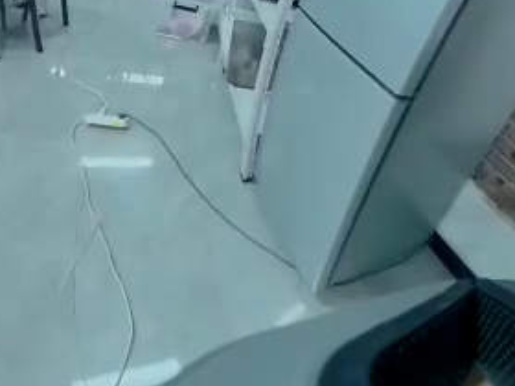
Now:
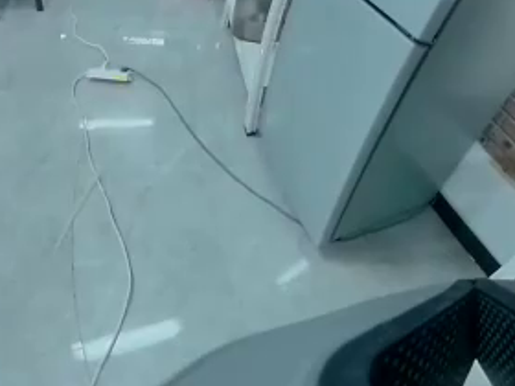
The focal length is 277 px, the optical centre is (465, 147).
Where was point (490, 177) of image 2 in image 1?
[485, 214]
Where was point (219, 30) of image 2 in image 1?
[215, 74]
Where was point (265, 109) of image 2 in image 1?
[260, 155]
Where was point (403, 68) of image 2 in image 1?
[389, 118]
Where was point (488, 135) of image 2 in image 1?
[480, 172]
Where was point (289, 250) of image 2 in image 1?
[286, 295]
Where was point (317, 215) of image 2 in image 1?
[313, 260]
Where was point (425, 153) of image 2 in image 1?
[420, 191]
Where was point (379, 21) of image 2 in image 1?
[362, 77]
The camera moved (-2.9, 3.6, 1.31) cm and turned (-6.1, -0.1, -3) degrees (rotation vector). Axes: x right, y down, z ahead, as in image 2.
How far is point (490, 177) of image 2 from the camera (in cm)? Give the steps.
In image 1: (485, 214)
Lens distortion: small
Corrected for the turn = (485, 214) rotated by (6.1, 0.1, 3) degrees = (482, 184)
Shift in x = 482 - 490 = -8 px, too small to triangulate
Depth by eye ≈ 106.2 cm
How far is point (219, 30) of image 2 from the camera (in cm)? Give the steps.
In image 1: (215, 74)
Lens distortion: too large to triangulate
Depth by eye ≈ 119.3 cm
